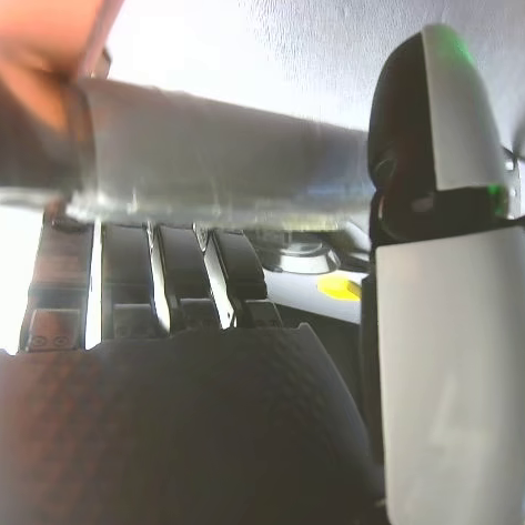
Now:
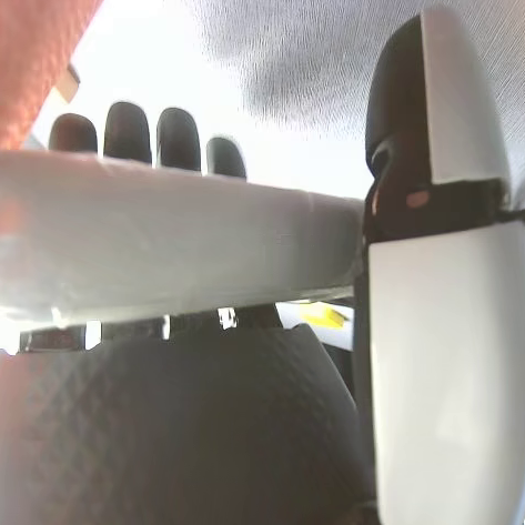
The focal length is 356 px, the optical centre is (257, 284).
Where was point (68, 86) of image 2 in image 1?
[101, 66]
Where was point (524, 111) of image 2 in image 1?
[512, 51]
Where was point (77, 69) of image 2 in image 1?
[109, 50]
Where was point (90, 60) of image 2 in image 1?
[120, 39]
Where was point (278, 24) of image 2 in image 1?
out of view
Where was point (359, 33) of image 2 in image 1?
out of view
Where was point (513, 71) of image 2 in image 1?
[497, 13]
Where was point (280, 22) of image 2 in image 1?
out of view
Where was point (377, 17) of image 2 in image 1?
out of view
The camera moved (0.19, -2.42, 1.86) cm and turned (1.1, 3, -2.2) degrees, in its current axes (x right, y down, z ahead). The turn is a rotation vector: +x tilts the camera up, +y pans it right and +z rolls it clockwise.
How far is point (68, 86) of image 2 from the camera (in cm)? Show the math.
Same point in image 1: (101, 66)
Lens distortion: too large to triangulate
Depth by eye ≈ 18.2 cm
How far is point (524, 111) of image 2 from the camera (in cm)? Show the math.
Same point in image 1: (512, 51)
Lens distortion: too large to triangulate
Depth by eye ≈ 12.0 cm
